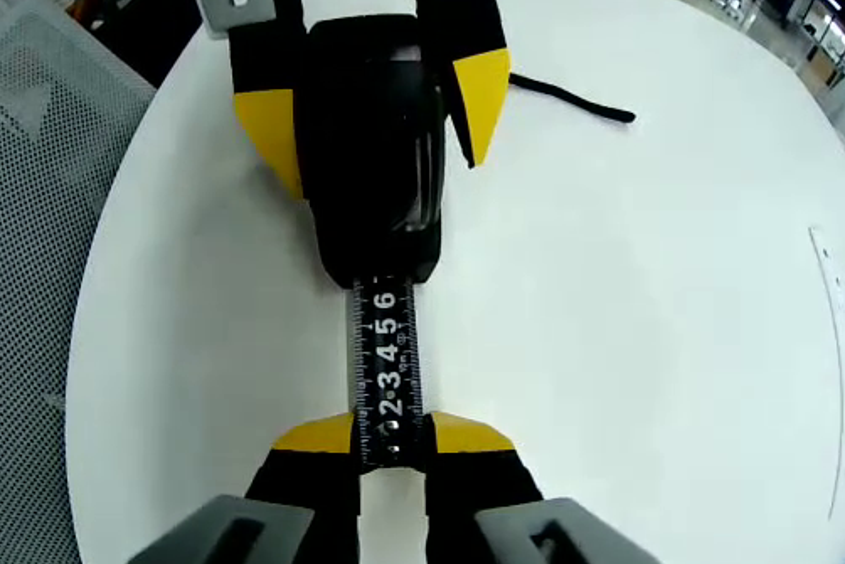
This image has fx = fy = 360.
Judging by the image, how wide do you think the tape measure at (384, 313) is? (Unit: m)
0.022 meters
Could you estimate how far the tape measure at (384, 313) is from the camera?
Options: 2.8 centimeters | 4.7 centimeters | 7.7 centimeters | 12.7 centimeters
12.7 centimeters
